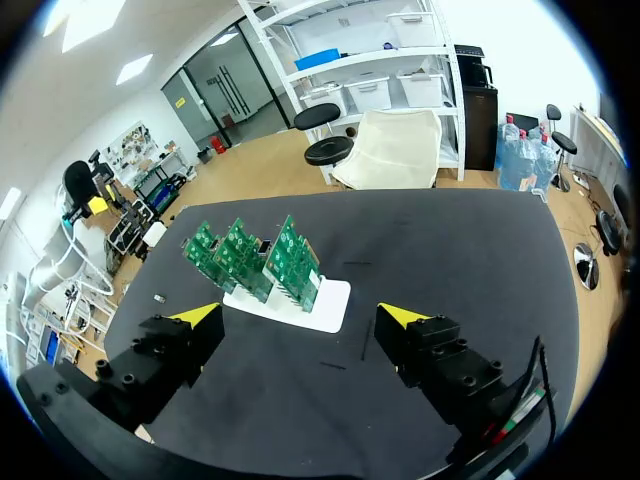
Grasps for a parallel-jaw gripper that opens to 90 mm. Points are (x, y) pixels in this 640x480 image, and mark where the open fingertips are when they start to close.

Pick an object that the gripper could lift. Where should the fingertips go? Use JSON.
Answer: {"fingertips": [[269, 286], [302, 227]]}

